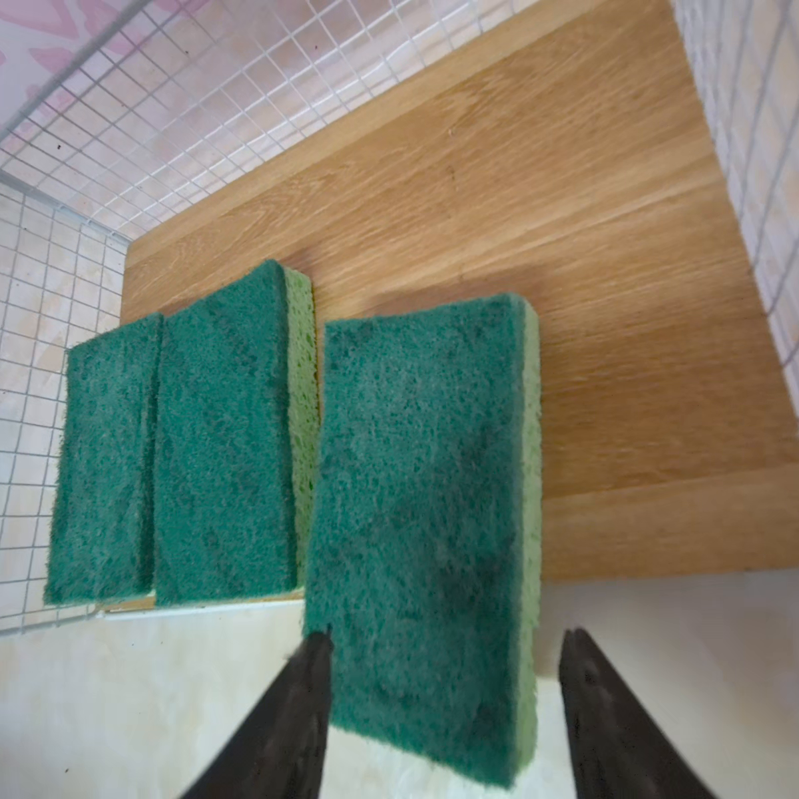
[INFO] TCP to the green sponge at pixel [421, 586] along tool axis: 2.9 centimetres
